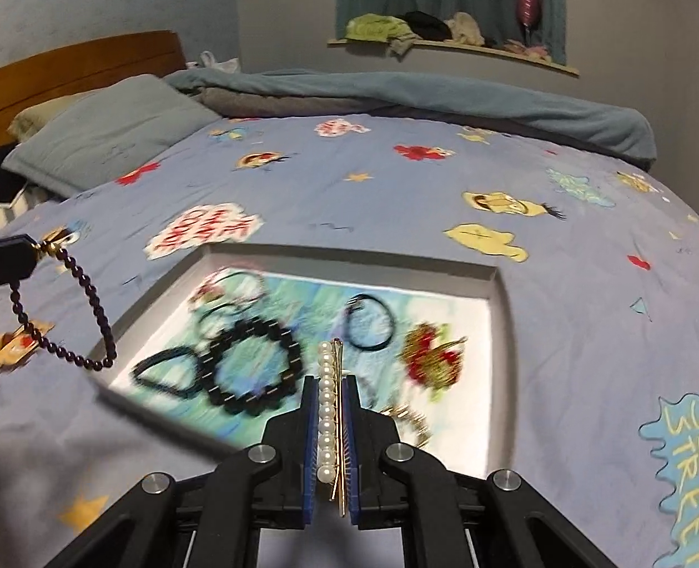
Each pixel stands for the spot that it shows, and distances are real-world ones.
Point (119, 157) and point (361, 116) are 28.1 in apart.
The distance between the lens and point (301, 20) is 69.8 in.
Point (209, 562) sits 1.6 in from the camera.
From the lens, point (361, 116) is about 38.8 in away.
